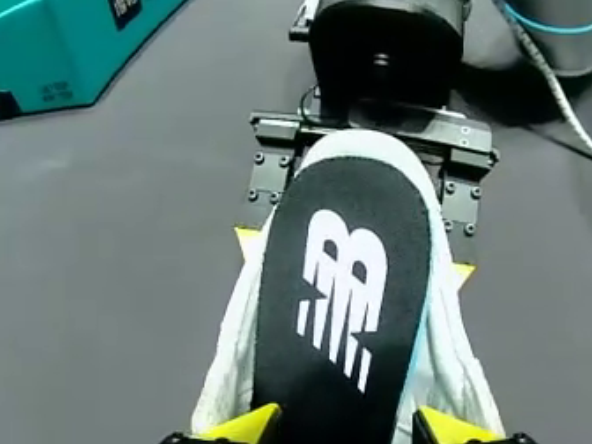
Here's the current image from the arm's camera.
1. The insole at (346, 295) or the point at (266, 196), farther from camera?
point at (266, 196)
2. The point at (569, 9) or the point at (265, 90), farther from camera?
point at (265, 90)
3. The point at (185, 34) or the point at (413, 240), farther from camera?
point at (185, 34)
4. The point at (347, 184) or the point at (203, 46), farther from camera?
point at (203, 46)
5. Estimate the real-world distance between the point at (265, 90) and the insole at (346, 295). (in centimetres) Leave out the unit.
26
